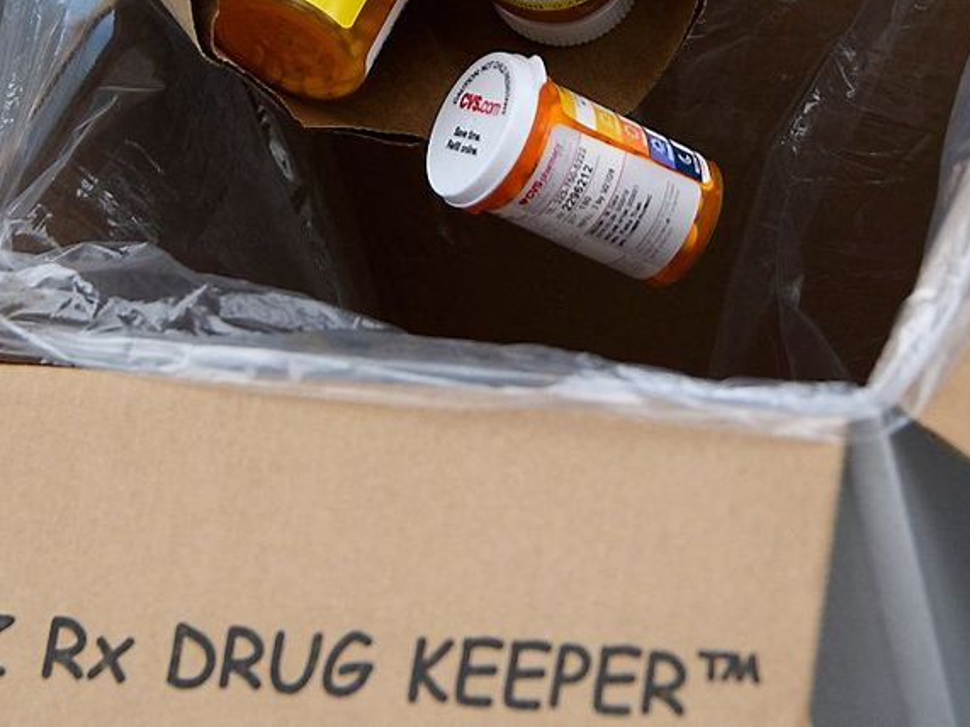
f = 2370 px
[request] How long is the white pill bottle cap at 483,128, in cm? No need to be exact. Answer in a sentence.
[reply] Physically, the white pill bottle cap at 483,128 is about 4 centimetres in length.
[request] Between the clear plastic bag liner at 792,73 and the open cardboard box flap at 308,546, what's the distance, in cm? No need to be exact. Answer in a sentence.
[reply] The straight-line distance between the clear plastic bag liner at 792,73 and the open cardboard box flap at 308,546 is 24 centimetres.
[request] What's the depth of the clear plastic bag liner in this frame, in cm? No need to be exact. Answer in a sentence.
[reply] From where the picture was taken, the clear plastic bag liner is about 67 centimetres away.
